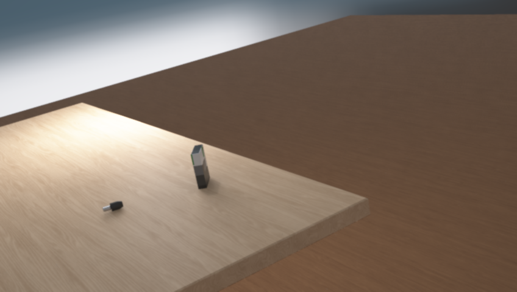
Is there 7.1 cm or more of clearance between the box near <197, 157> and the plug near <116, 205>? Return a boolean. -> True
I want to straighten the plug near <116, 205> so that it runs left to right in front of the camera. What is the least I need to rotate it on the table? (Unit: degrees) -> 22
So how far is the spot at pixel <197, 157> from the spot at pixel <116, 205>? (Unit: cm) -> 16.3
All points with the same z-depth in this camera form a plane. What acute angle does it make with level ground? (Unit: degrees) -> 72
